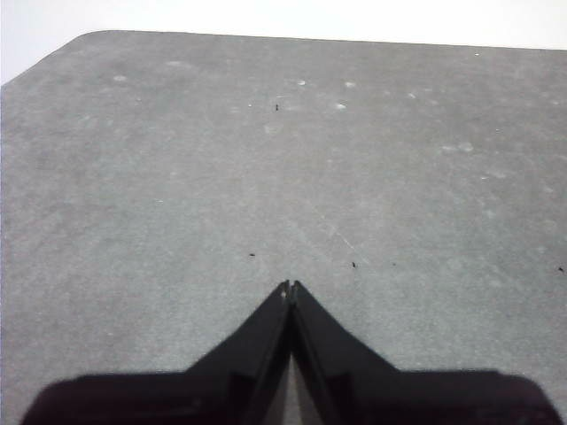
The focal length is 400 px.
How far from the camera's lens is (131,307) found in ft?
0.817

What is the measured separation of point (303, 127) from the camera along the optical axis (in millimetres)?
445

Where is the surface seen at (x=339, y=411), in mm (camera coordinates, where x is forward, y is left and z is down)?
(65, -8, 32)

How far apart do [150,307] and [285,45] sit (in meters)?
0.541

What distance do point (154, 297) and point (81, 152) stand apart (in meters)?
0.208

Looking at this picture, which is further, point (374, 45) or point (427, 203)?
point (374, 45)

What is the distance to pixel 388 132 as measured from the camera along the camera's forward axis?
0.442 metres

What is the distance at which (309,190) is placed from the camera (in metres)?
0.351

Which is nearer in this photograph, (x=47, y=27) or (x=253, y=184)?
(x=253, y=184)

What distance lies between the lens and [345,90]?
528mm

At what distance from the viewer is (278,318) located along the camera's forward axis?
0.338 feet

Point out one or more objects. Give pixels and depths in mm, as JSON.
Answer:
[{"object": "table", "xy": [178, 177], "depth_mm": 360}]

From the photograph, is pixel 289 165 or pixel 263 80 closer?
pixel 289 165

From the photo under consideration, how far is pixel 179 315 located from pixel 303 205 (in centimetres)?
13.7

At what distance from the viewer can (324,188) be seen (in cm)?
35.5

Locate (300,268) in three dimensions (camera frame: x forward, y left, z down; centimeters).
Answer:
(27.8, -0.7, 3.9)

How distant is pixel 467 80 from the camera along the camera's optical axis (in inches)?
22.38

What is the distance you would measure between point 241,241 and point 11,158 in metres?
0.247
